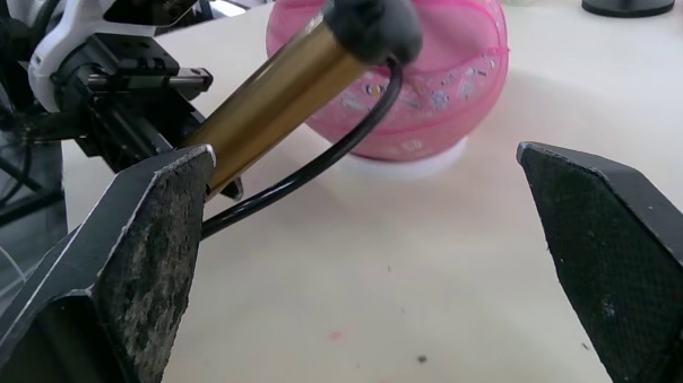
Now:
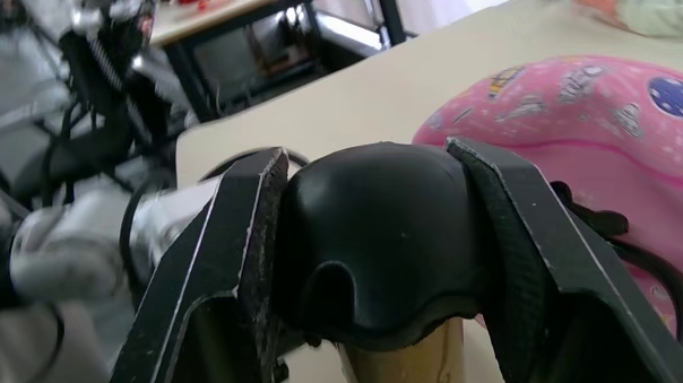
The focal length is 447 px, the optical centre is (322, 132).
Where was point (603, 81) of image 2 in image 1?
out of view
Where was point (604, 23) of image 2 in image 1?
out of view
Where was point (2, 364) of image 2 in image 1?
out of view
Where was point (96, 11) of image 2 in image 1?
out of view
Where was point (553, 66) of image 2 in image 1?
out of view
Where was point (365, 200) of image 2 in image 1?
moved
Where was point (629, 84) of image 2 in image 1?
out of view
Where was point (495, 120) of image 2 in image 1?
out of view
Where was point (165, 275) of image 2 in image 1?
on the gripper
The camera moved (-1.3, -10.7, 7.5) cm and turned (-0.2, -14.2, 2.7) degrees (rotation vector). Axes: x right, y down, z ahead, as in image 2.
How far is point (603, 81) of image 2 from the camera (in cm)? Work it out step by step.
In image 1: out of view, so can't triangulate
Estimated depth: about 20.0 cm
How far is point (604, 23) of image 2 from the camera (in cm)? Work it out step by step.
In image 1: out of view, so can't triangulate
Estimated depth: about 58.7 cm
